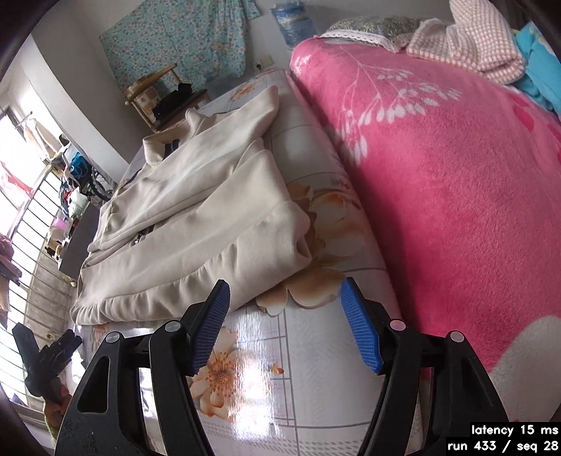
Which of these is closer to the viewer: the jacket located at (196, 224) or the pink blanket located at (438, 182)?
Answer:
Pretty sure it's the pink blanket.
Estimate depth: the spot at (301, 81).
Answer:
About 40.3 cm.
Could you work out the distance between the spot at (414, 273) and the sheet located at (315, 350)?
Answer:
8.9 cm or so.
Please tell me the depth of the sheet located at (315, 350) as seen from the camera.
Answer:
Roughly 12.4 cm.
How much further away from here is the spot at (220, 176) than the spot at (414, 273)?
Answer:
Roughly 9.9 cm.
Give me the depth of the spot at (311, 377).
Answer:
Depth: 11.5 cm.
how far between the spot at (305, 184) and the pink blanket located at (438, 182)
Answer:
Looks like 11.7 cm.
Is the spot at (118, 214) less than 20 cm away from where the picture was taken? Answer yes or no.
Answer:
No
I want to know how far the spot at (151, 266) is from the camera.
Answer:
It's about 21.2 cm away.
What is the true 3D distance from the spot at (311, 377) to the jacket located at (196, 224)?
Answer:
Around 17.9 cm.
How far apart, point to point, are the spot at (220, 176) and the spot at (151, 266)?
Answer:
About 13.3 cm apart.
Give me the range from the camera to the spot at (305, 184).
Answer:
Depth: 19.5 cm.
